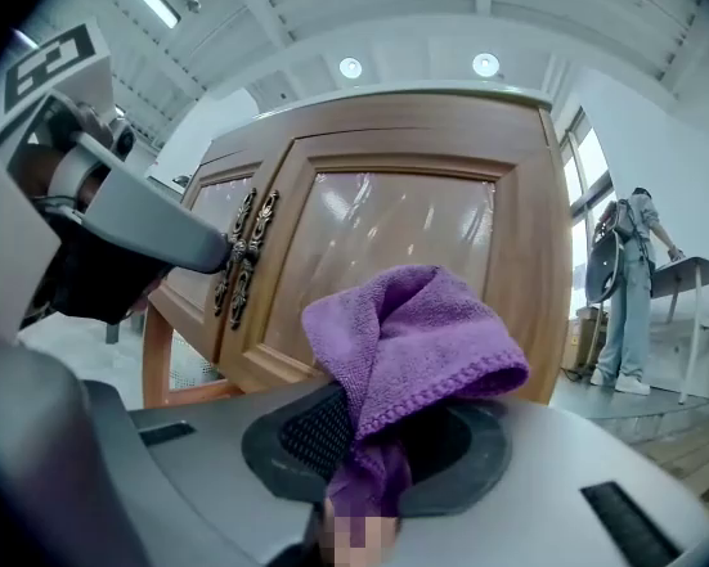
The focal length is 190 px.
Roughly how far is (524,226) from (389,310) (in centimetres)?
11.4

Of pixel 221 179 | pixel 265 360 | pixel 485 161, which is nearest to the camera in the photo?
pixel 485 161

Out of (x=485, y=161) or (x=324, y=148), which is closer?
(x=485, y=161)

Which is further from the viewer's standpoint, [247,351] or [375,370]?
[247,351]

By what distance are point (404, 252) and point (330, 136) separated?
0.160 metres

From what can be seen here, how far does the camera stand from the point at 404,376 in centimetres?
7.2

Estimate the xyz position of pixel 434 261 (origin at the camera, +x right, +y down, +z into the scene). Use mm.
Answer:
(56, -15, 129)

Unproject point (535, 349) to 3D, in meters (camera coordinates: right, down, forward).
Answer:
(0.113, 0.043, 0.089)

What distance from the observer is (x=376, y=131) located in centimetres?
16.3

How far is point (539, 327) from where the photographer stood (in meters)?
0.090

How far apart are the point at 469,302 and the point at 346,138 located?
0.196 meters

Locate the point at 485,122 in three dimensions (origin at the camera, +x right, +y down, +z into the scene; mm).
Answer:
(120, -154, 126)

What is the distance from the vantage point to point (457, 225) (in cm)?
12.7

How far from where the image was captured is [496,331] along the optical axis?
0.219 feet

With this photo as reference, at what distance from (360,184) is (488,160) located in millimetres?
112

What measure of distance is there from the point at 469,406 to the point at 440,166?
16.8 centimetres

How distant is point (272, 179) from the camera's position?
0.655 ft

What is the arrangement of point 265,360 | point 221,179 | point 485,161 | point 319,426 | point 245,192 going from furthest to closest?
1. point 221,179
2. point 245,192
3. point 265,360
4. point 485,161
5. point 319,426

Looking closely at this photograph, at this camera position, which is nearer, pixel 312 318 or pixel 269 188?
pixel 312 318

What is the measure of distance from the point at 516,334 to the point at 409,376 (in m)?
0.085

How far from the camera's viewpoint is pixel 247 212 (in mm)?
196

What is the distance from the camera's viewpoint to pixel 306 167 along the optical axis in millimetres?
186

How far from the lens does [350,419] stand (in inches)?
3.31
